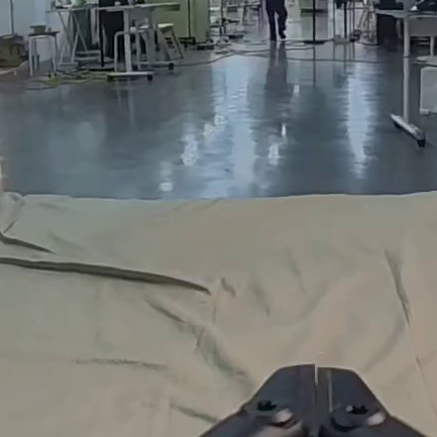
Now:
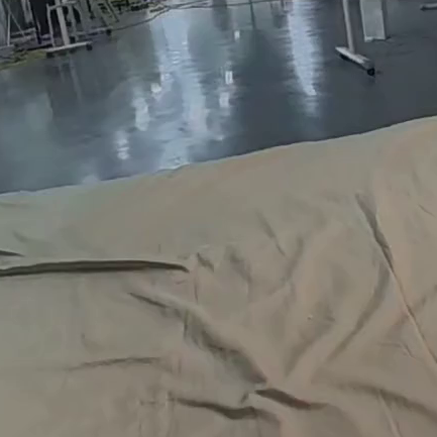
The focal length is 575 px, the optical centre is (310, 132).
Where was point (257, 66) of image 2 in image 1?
[312, 121]
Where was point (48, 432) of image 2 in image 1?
[46, 414]
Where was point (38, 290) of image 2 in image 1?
[63, 286]
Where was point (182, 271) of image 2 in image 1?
[204, 293]
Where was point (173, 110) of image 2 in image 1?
[221, 151]
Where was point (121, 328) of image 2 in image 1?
[136, 333]
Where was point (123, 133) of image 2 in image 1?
[169, 165]
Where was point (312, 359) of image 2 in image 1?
hidden
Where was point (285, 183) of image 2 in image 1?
[318, 228]
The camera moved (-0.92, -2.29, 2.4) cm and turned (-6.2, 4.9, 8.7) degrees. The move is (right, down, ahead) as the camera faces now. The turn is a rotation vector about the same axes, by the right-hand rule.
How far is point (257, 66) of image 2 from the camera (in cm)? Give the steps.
In image 1: (312, 121)
Lens distortion: small
Corrected for the turn = (312, 121) rotated by (6.2, -4.9, -8.7) degrees = (256, 62)
Disparity in y = 62 - 66 = -4 px, too small to triangulate
Depth by eye ~ 375.4 cm
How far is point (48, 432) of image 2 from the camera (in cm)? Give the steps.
In image 1: (46, 414)
Lens distortion: too large to triangulate
Depth by eye ~ 44.5 cm
